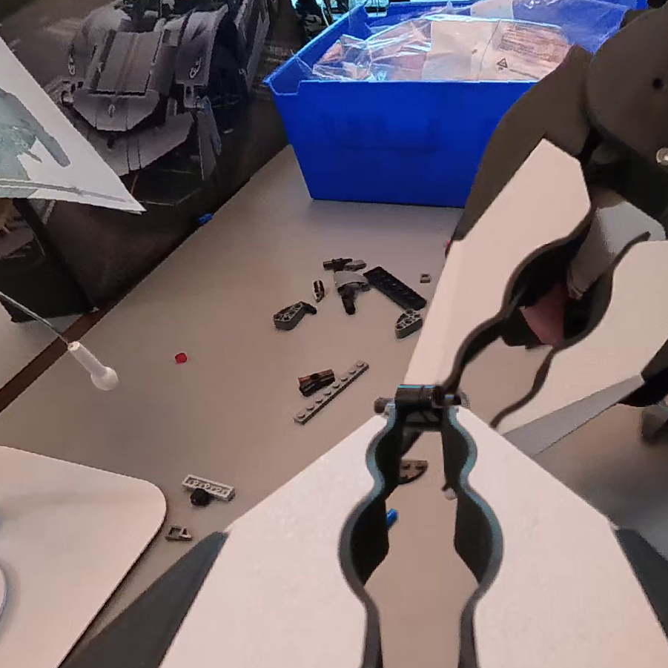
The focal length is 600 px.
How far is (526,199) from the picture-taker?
0.183 metres

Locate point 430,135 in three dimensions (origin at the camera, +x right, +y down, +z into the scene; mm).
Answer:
(83, -150, 524)

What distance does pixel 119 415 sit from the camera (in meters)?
0.421

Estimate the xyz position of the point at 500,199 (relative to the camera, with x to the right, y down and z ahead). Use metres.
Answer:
(0.050, -0.037, 0.185)

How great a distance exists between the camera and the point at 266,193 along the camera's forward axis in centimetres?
65.2

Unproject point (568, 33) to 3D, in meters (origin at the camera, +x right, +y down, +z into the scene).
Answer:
(0.188, -0.225, 0.514)

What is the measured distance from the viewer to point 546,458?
0.315 metres

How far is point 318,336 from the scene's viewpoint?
0.449 m

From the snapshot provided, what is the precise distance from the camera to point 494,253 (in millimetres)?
178

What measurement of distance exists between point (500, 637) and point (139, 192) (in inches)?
21.45

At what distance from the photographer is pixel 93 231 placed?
52.7cm

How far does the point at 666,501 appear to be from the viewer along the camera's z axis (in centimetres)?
27.5

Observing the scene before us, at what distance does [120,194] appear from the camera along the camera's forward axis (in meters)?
0.360
